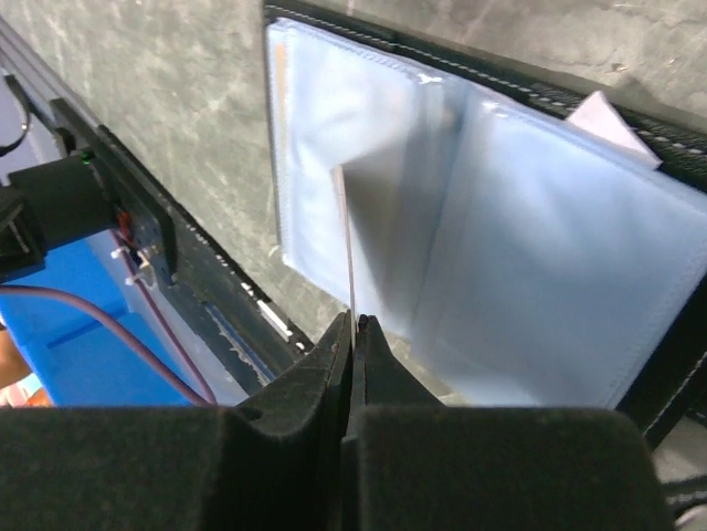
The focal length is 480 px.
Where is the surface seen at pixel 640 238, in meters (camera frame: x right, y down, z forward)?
(0.057, -0.005, 0.092)

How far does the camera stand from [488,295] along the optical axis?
5.09 inches

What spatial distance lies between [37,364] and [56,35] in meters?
0.321

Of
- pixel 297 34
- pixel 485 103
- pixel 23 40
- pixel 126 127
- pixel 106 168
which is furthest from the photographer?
pixel 23 40

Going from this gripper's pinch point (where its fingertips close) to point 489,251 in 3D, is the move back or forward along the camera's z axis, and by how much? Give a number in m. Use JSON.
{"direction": "back", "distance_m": 0.026}

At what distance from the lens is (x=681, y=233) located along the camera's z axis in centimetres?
8.6

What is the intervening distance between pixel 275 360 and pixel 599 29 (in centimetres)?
25.8

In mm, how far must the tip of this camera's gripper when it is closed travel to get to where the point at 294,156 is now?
64

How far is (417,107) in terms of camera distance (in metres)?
0.122

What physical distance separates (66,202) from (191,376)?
21.3 cm

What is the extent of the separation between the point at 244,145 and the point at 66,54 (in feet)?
0.816

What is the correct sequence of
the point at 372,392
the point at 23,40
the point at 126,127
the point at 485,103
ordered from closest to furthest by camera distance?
the point at 372,392 < the point at 485,103 < the point at 126,127 < the point at 23,40

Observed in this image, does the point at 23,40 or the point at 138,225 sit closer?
the point at 138,225

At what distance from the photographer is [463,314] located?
5.51 inches

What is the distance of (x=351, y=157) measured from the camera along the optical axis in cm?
14.8

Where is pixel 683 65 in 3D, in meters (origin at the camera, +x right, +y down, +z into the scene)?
(0.060, -0.036, 0.084)

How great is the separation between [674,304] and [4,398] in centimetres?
173.0

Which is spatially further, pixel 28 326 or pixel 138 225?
pixel 28 326

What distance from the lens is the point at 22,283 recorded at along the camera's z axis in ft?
1.806

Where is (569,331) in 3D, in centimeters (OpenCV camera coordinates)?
(5.2, 1.6, 11.3)

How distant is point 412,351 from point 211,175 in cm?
15.5

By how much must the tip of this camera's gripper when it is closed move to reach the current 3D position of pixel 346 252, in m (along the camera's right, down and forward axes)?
(-0.004, -0.022, 0.020)

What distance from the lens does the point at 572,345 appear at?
11.4 cm

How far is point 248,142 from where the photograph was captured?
0.709ft

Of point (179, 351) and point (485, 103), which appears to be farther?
point (179, 351)

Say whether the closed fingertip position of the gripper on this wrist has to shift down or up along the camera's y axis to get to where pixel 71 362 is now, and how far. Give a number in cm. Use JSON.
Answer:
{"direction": "down", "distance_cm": 8.3}

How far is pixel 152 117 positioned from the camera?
292 mm
